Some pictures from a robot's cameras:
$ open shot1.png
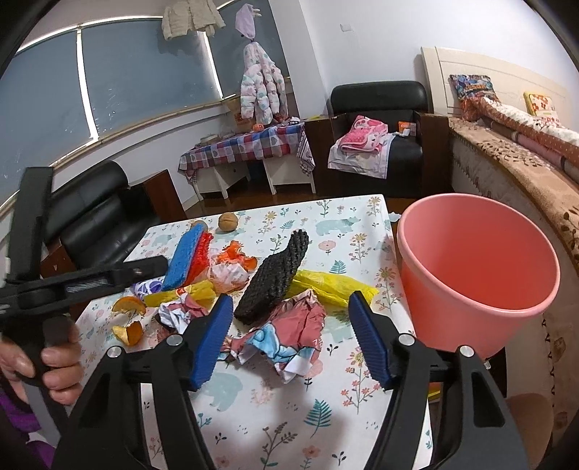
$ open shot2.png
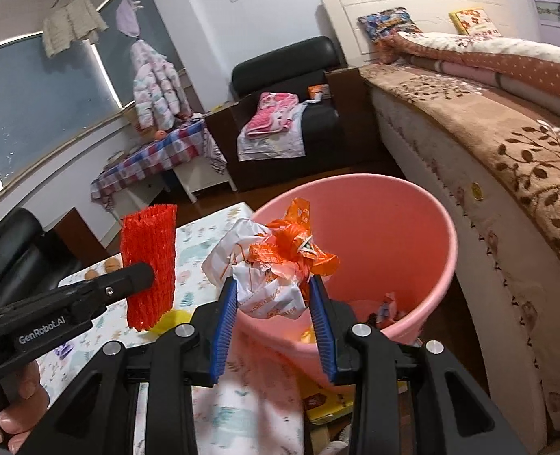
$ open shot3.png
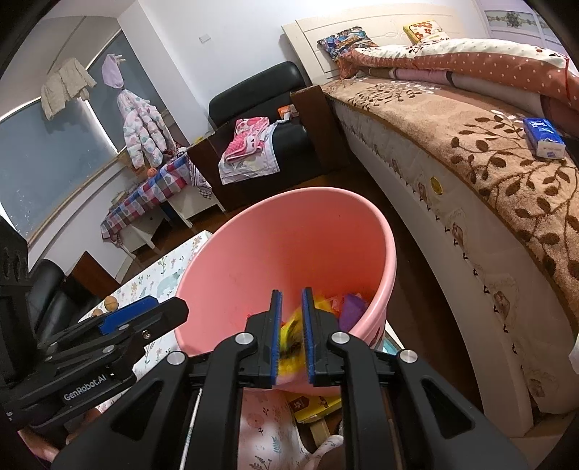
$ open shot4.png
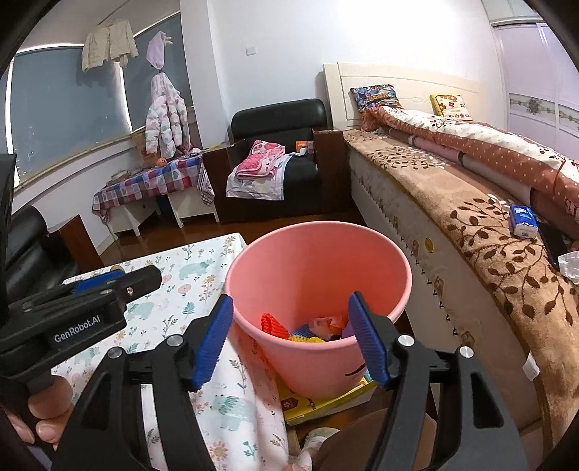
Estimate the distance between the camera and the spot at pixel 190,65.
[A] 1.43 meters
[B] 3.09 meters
A
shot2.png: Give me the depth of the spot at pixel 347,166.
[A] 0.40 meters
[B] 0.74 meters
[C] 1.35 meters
C
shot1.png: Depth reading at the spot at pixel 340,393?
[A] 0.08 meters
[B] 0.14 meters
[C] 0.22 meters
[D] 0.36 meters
B
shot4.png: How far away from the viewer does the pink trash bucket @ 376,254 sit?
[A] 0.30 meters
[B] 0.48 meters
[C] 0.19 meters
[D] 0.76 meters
A
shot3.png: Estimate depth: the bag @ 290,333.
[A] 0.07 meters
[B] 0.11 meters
B
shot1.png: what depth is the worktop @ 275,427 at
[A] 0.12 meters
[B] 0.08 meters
A
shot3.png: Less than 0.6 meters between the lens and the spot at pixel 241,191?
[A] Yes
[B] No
B
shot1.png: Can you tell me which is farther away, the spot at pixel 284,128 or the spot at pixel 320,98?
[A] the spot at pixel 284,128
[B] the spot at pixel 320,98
B
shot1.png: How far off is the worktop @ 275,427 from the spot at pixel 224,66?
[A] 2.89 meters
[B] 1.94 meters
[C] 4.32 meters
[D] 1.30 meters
A
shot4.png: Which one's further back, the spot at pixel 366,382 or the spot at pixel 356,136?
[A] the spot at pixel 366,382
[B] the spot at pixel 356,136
B
